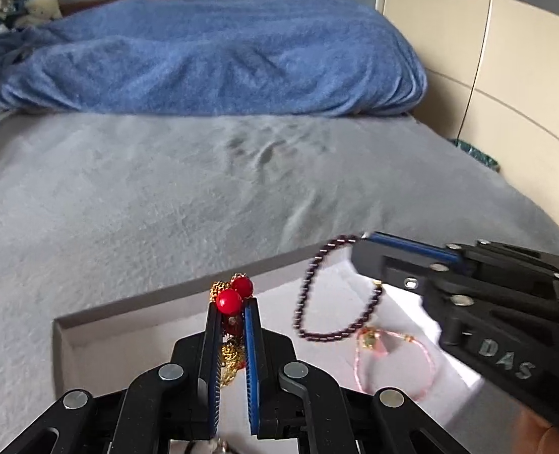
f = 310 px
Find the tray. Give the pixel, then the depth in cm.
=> (67, 336), 17.6 centimeters
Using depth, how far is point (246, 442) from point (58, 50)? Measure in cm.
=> Approx. 90.5 centimeters
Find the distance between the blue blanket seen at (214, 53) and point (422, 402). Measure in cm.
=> Approx. 80.9 centimeters
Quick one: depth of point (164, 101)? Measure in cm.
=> Approx. 67.8 centimeters
